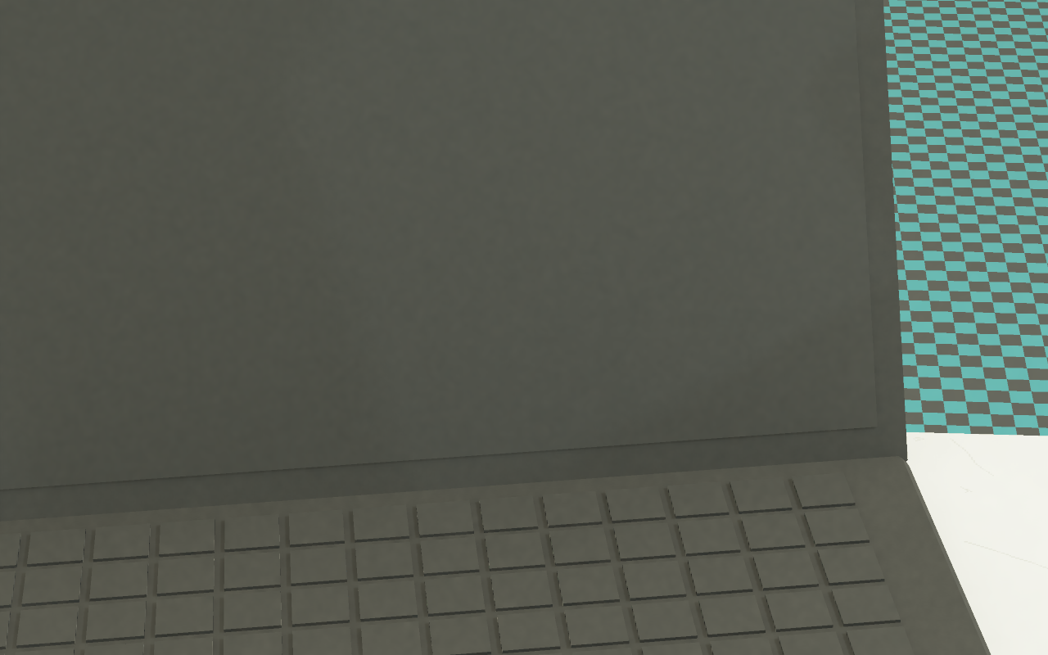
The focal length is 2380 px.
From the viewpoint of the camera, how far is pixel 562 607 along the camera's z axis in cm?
67.0

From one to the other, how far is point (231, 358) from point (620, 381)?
0.118 metres

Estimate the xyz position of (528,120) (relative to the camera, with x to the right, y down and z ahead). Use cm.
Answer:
(0.1, -6.2, 71.7)

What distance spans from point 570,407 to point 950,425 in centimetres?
154.8

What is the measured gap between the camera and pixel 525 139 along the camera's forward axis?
71.7cm

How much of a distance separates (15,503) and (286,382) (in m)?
0.088

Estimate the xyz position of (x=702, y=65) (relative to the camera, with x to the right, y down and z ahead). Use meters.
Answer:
(0.054, -0.079, 0.720)

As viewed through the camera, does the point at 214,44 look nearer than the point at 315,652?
No

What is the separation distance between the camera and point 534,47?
2.348 ft

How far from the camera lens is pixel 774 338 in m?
0.727

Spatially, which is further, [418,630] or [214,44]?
[214,44]

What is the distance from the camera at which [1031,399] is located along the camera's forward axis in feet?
7.407

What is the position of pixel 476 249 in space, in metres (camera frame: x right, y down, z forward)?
(-0.014, -0.024, 0.718)

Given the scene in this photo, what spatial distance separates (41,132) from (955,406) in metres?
1.644

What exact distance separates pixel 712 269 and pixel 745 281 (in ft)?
0.035

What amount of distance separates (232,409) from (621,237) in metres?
0.128

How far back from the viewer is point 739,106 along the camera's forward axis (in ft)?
2.368

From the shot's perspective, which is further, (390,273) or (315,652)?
(390,273)

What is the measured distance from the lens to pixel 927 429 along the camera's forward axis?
2216mm

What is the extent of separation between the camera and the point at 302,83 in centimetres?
71.1

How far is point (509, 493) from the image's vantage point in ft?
2.358
